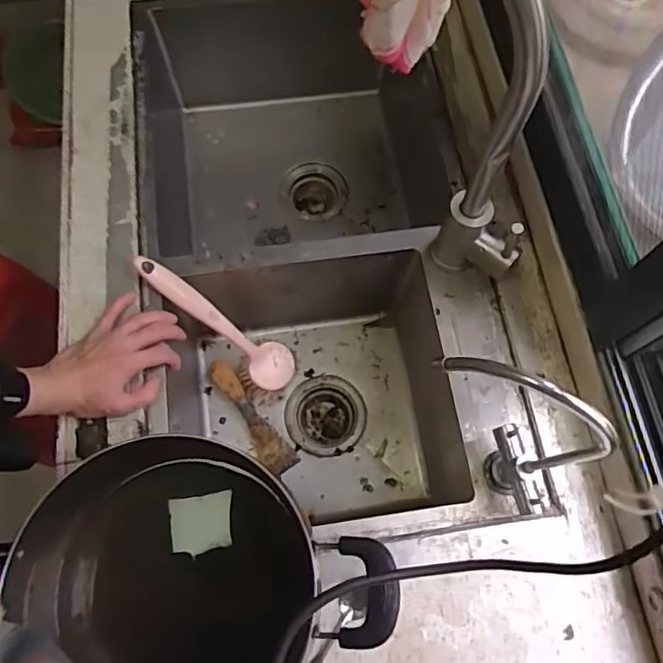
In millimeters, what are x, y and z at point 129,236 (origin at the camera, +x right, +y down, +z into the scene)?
(-239, -112, 685)

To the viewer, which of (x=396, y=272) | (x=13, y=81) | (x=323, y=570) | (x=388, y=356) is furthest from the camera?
(x=13, y=81)

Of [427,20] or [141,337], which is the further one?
[141,337]

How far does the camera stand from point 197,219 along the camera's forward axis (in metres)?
0.890

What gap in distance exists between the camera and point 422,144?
908mm

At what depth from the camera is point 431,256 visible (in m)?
0.680

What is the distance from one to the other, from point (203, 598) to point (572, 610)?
0.386 meters

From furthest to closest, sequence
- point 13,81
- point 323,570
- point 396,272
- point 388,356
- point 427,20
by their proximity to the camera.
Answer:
point 13,81
point 388,356
point 396,272
point 323,570
point 427,20

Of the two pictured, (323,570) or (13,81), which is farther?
(13,81)

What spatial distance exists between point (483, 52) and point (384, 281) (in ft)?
1.002

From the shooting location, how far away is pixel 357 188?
938 mm

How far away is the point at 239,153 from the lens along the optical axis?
3.130 feet

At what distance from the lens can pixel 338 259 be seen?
2.257ft

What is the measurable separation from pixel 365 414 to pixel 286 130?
0.503 meters

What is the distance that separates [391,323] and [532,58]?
0.460 metres

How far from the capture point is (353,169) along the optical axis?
3.132 ft

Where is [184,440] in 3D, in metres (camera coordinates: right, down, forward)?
(-0.121, 0.089, 0.475)

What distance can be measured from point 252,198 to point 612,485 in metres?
0.643

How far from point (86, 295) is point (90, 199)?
13.0cm

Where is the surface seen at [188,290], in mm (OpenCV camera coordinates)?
(-166, -48, 670)

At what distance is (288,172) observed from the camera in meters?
0.935

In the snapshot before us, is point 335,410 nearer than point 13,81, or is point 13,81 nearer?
point 335,410

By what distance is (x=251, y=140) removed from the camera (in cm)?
96.6
